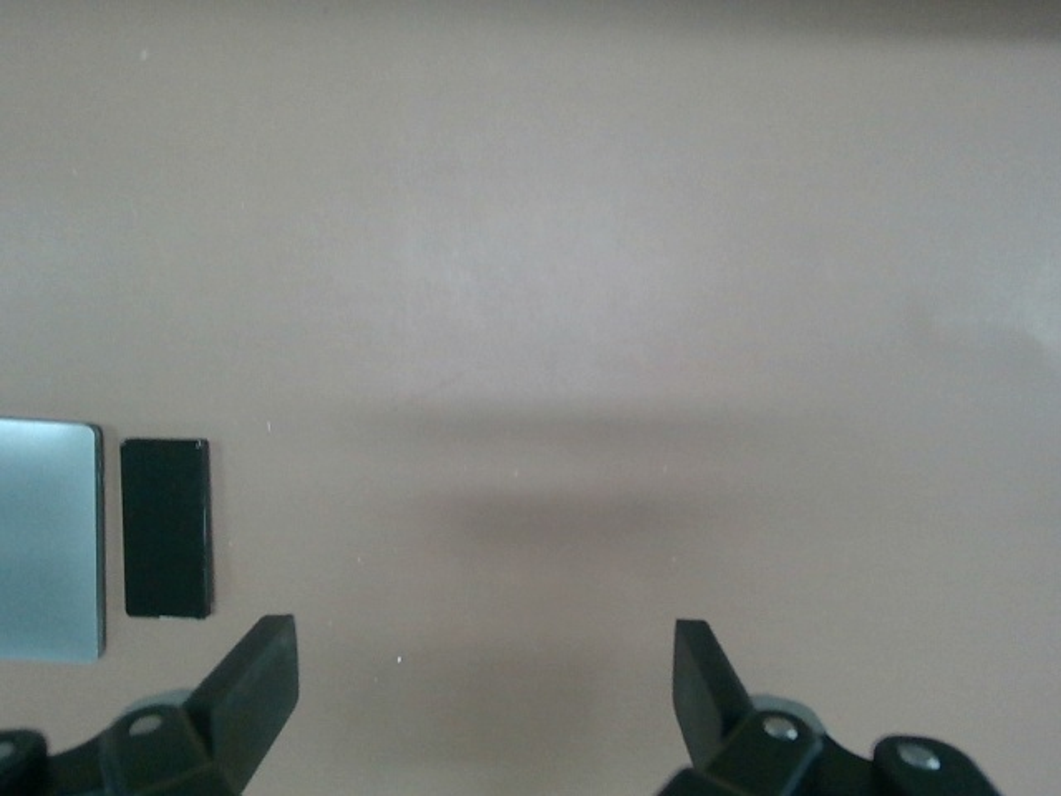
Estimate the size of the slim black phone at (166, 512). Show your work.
Actual size ≈ 15.5 cm
Edges: (165, 440), (169, 616)
Size in the image = √((169 - 165)² + (616 - 440)²) = 176 px
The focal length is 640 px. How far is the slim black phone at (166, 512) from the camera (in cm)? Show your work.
Distance = focal length · actual size / size in the image = 640 · 15.5 / 176 = 56.4 cm
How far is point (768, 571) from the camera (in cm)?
55.9
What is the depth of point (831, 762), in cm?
10.1
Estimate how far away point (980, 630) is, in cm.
56.5
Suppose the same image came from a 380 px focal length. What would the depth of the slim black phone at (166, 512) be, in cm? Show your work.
Distance = focal length · actual size / size in the image = 380 · 15.5 / 176 = 33.5 cm
